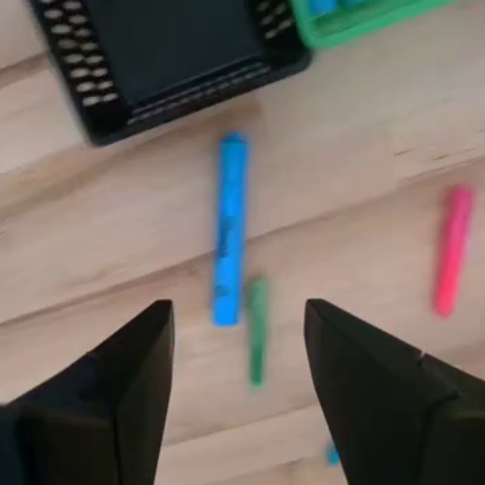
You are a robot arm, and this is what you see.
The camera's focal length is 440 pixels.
Query: After a top-bottom mirror of this image, would the part of the rectangular black slotted bin seen at x=155, y=58 sit in the left or right half?
Result: left
Query: Pushed sideways the long way to the frame's border, which border does the rectangular black slotted bin seen at x=155, y=58 hit, left or right?
Result: right
